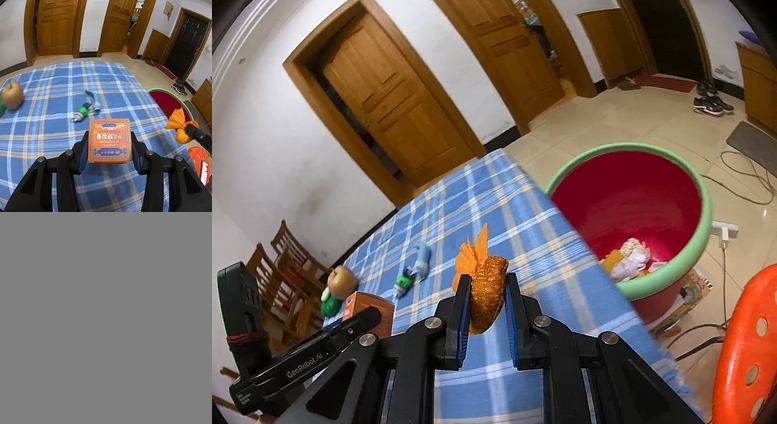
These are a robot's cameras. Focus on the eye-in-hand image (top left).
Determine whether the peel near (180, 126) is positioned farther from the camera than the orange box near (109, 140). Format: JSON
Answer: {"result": true}
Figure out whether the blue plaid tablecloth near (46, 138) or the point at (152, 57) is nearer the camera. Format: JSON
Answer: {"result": "blue plaid tablecloth near (46, 138)"}
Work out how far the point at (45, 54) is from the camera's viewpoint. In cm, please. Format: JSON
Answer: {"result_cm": 159}
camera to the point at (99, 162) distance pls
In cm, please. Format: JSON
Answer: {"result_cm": 9}
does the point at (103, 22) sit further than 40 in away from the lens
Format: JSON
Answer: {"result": true}
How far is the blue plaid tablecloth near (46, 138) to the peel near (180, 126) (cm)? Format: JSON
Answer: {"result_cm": 25}
